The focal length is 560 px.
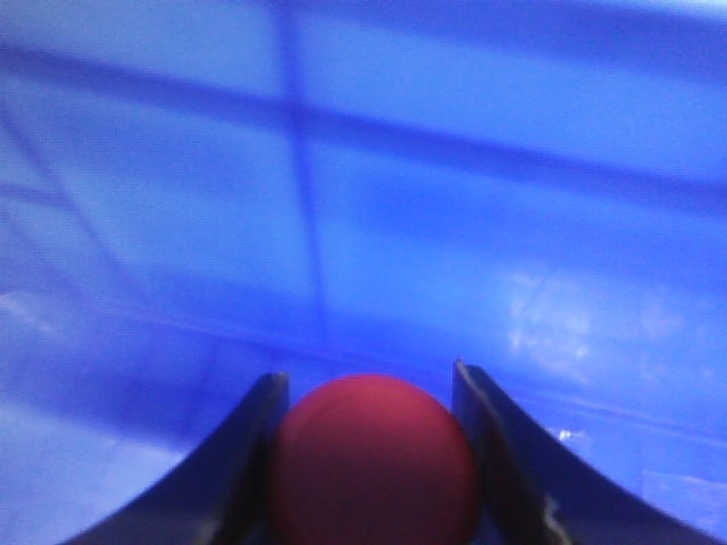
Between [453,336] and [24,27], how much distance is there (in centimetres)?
13.0

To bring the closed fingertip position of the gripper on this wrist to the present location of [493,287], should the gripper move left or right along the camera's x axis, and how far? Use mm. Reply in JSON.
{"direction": "right", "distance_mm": 30}

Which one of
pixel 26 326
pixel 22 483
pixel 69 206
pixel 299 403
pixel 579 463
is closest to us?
pixel 579 463

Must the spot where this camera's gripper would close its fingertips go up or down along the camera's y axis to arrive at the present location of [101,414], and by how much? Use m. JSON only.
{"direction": "down", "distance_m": 0.023}

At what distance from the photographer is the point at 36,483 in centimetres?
18.7

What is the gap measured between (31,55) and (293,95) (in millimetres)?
50

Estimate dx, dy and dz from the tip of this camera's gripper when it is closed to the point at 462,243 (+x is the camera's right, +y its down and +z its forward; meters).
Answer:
(0.020, -0.036, 0.008)

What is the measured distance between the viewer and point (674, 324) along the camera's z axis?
0.445 feet

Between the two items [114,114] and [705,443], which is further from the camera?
[705,443]

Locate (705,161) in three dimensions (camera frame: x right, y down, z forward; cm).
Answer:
(5.5, -1.6, 9.0)

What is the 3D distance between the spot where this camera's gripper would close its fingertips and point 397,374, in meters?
0.09

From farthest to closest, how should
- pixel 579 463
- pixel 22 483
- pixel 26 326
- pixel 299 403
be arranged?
pixel 26 326
pixel 22 483
pixel 299 403
pixel 579 463

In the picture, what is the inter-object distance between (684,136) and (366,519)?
77mm

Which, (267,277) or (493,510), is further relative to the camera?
(267,277)

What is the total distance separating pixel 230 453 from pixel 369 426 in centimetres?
2.5

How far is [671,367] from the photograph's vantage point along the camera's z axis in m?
0.16

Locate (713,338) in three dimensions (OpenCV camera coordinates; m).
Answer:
(0.086, 0.019, 0.138)

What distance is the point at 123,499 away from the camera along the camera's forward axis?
18.7 cm

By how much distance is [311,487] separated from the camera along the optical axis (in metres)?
0.09

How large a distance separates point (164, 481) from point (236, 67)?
2.56 inches

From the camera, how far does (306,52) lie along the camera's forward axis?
0.09m

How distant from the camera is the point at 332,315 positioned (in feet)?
0.58

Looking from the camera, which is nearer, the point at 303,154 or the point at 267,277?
the point at 303,154

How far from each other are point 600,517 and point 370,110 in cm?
6.8

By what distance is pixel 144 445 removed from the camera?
194 millimetres

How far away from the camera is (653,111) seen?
0.08 meters

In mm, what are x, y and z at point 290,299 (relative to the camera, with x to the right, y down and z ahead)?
(-22, 12, 174)
